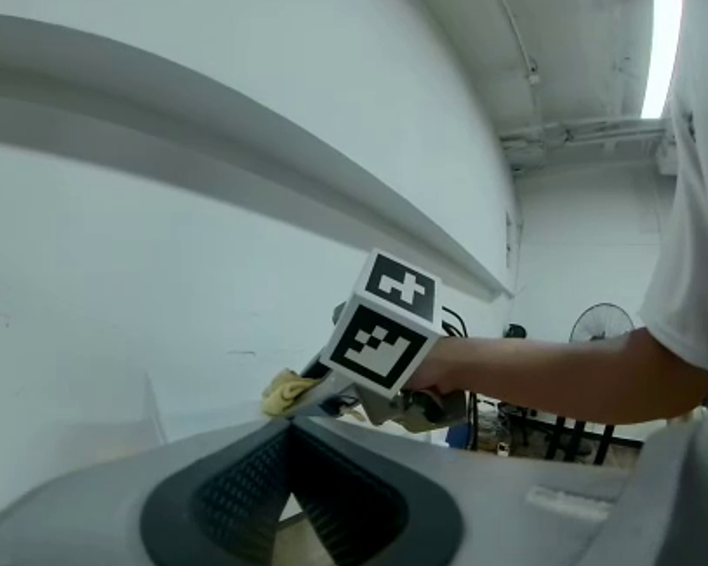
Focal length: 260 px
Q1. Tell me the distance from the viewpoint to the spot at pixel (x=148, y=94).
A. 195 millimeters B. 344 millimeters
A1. B. 344 millimeters

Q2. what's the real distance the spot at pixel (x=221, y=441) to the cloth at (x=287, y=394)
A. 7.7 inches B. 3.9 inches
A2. A. 7.7 inches

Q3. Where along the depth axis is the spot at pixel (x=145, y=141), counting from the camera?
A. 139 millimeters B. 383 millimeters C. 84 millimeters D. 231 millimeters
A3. B. 383 millimeters

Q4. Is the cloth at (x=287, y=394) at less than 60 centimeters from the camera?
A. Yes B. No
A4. A. Yes

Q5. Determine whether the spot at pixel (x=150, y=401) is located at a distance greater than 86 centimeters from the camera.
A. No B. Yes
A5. A. No

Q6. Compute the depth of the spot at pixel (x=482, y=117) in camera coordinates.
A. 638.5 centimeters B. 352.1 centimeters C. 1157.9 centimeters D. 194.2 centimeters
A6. D. 194.2 centimeters

